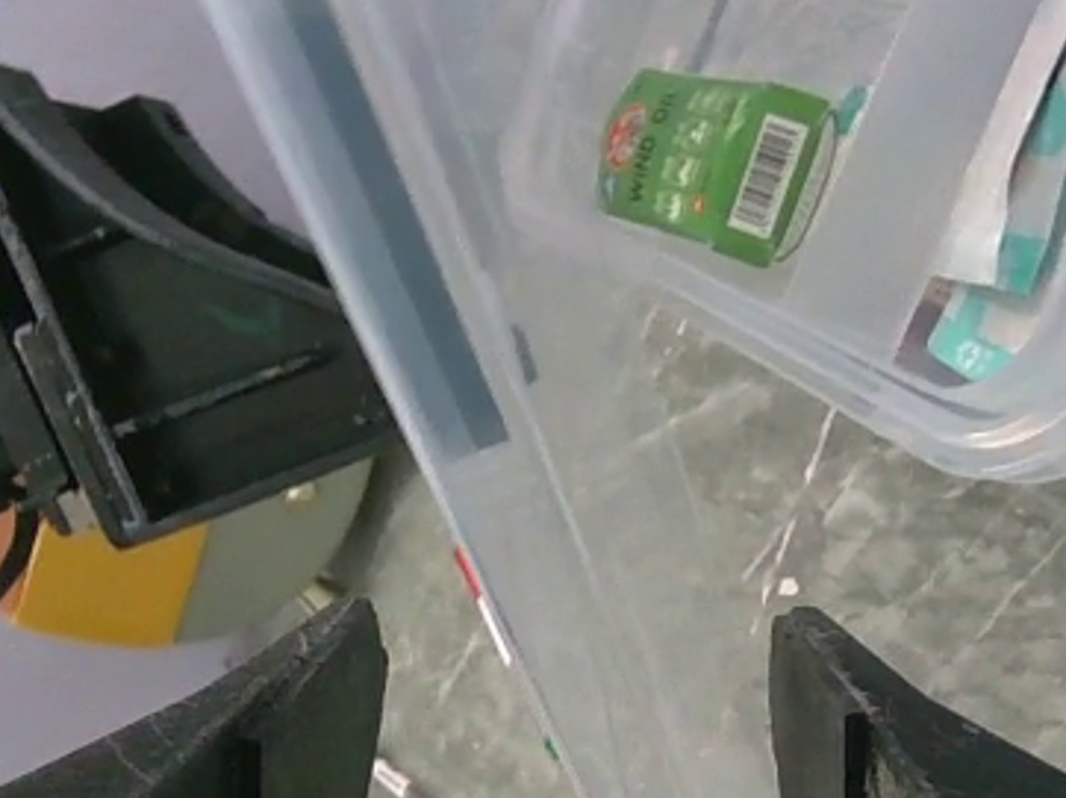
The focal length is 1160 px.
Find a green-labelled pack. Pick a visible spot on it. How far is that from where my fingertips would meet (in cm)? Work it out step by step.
Where the fingertips would meet: at (595, 611), depth: about 14.9 cm
Green-labelled pack: at (711, 163), depth: about 22.9 cm
Ahead = object depth - fingertip depth = 22.9 - 14.9 = 8.0 cm
Right of the fingertips: about 2.1 cm
Down from the fingertips: about -8.0 cm
Distance = sqrt(ahead^2 + right^2 + down^2) = sqrt(8.0^2 + 2.1^2 + (-8.0)^2) = 11.5 cm
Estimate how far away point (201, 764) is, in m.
0.090
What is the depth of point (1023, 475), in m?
0.159
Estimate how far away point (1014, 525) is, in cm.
30.3
